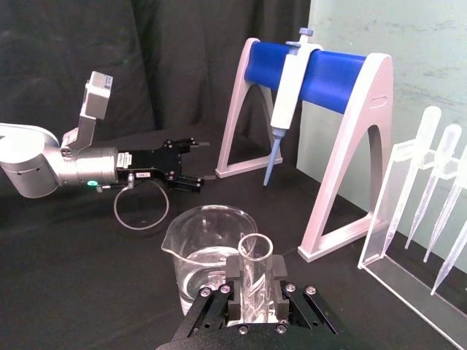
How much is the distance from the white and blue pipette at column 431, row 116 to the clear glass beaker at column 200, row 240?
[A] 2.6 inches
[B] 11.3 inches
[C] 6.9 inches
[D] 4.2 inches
B
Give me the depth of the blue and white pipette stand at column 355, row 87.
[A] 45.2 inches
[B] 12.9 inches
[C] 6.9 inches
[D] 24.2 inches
B
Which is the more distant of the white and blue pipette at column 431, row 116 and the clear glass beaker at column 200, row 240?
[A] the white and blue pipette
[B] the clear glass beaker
B
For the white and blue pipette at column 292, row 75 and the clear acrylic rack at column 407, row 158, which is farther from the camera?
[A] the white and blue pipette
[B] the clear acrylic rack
A
